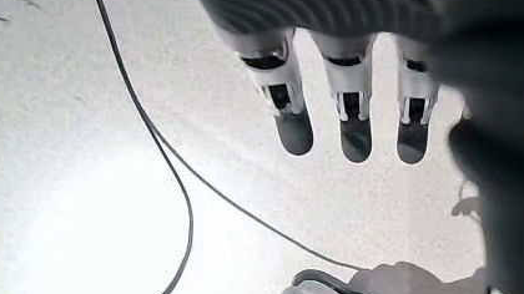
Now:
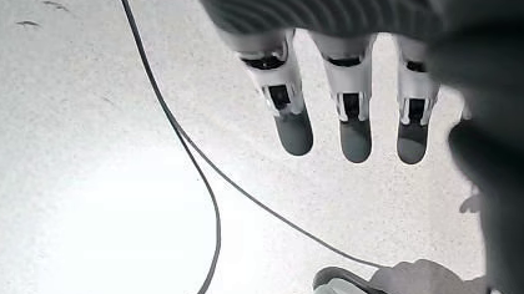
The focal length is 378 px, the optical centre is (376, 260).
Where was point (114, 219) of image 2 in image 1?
[84, 220]
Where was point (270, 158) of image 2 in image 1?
[246, 159]
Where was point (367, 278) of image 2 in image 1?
[346, 280]
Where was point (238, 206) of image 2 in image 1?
[213, 207]
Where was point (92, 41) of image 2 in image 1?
[64, 39]
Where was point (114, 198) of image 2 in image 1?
[85, 199]
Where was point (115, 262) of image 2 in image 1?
[85, 264]
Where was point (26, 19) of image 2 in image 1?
out of view
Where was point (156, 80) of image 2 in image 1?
[130, 79]
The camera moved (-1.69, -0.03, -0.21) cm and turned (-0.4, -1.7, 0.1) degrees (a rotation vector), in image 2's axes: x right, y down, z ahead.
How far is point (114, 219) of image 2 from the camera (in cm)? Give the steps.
Match in image 1: (84, 220)
Lens distortion: too large to triangulate
Estimated depth ~ 58.0 cm
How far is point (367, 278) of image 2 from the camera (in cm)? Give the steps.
Match in image 1: (346, 280)
Lens distortion: small
With the camera's turn undone = (346, 280) rotated by (0.4, 1.7, -0.1) degrees = (357, 277)
Shift in x = 357 - 367 = -10 px
Pixels from centre = 357 - 376 = -19 px
Depth = (focal length * move right - pixels from centre * move ahead) / shift = (378 * (-1.69) - (-19) * (-0.21)) / (-10) = (-638.82 - 3.99) / (-10) = -642.81 / (-10) = 64.3 cm
